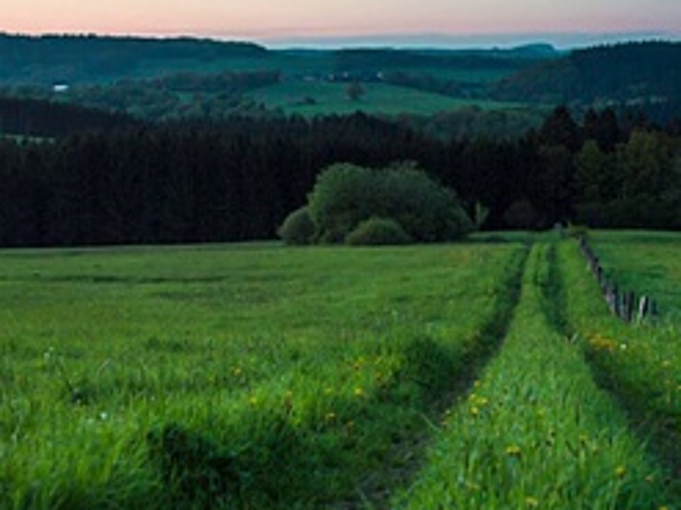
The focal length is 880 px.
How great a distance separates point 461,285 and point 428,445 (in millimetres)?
26084

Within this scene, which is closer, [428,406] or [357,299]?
[428,406]

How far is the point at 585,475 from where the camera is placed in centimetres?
563

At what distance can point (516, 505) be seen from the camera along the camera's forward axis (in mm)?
4988

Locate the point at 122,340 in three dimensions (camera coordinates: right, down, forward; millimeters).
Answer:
(-4600, 1857, 20846)

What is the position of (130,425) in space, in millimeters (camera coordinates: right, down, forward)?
(-1549, 1311, 7337)

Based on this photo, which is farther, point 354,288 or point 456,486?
point 354,288

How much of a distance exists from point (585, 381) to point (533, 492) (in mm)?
5992

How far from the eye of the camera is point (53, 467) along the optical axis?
234 inches

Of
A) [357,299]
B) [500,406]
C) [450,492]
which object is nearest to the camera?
[450,492]

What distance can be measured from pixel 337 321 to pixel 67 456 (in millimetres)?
20001

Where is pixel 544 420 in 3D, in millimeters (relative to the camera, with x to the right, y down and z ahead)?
(1742, 1414, 7387)

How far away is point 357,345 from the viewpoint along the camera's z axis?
1628 centimetres

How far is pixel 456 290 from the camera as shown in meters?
33.8

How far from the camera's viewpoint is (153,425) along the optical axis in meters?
7.49

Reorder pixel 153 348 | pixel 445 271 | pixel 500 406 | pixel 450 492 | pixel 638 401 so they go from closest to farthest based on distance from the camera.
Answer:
pixel 450 492
pixel 500 406
pixel 638 401
pixel 153 348
pixel 445 271

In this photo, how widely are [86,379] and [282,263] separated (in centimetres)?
4319

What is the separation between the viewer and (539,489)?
543 centimetres

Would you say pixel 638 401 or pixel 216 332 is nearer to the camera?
pixel 638 401

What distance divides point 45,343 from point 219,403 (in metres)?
11.9

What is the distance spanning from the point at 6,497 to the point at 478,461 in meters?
3.01

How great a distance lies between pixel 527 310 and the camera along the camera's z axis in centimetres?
2867

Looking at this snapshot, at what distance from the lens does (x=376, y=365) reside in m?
13.8
